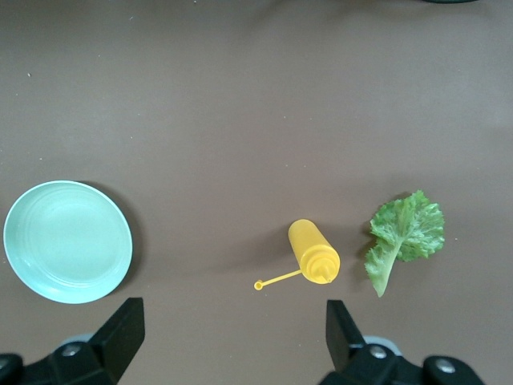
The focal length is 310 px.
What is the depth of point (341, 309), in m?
0.14
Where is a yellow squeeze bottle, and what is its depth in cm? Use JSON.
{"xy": [314, 252], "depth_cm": 36.9}
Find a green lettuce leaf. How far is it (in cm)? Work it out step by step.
Position in the image: (404, 233)
Opposite edges: (364, 265), (438, 206)
Size in pixels = √((438 − 364)² + (265 − 206)²) = 95 px
Real size ≈ 15.3 cm
Depth = focal length × real size / size in pixels = 310 × 15.3 / 95 = 49.9 cm
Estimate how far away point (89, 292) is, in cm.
50.8
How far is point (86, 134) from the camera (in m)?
0.48
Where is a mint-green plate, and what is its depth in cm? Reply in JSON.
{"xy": [68, 241], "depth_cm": 50.0}
